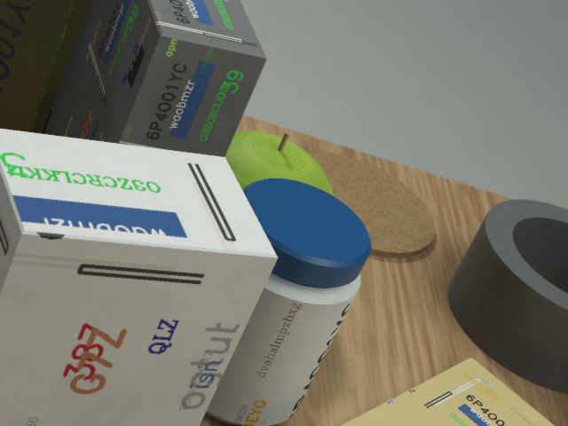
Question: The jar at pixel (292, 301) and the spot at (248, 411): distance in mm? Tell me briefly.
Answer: Close to 62 millimetres.

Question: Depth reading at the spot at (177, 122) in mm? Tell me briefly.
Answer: 600 millimetres.

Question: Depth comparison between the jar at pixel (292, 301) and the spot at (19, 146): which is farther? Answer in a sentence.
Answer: I think the jar at pixel (292, 301).

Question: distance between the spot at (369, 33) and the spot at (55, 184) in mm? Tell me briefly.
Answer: Around 3066 millimetres, point to point.

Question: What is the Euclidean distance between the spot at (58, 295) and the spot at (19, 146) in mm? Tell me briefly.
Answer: Close to 54 millimetres.

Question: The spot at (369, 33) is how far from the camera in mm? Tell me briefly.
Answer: 3545 millimetres or so.

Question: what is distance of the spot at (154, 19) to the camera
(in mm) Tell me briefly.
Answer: Depth: 583 millimetres.

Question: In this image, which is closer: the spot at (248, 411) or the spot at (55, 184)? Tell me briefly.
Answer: Closer: the spot at (55, 184)

